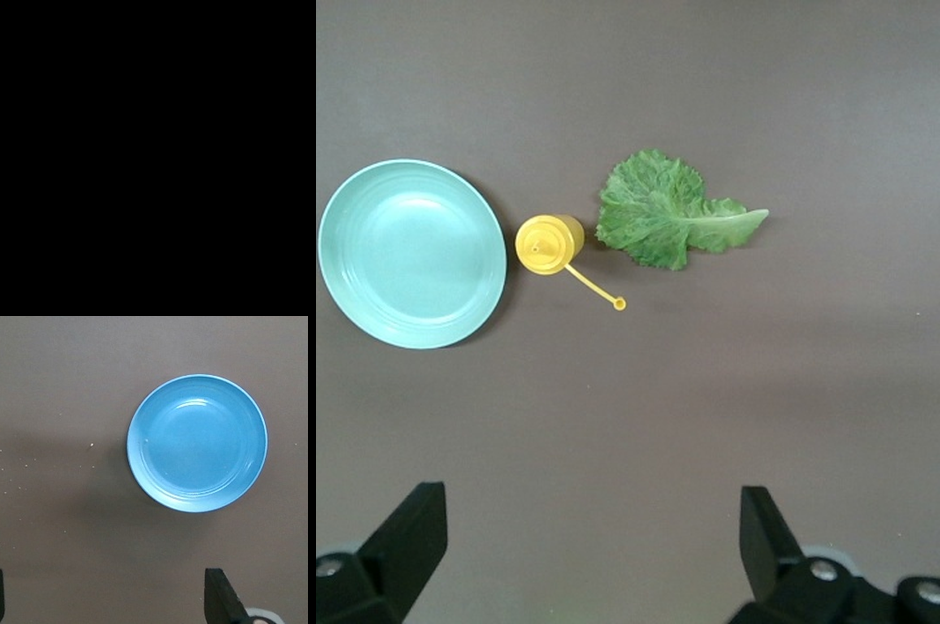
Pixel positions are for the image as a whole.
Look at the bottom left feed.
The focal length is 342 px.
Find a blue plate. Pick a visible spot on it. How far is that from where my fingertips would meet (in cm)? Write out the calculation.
Where the fingertips would meet: pixel (105, 575), depth ≈ 16.4 cm
Blue plate: pixel (197, 444), depth ≈ 49.9 cm
Forward = object depth − fingertip depth = 49.9 − 16.4 = 33.5 cm
Right of the fingertips ≈ 11.3 cm
Down from the fingertips ≈ -6.6 cm
Straight-line distance = √(forward² + right² + down²) = √(33.5² + 11.3² + (-6.6)²) = 36.0 cm
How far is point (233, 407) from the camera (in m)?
0.484
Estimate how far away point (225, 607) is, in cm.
11.6
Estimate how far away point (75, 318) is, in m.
0.472
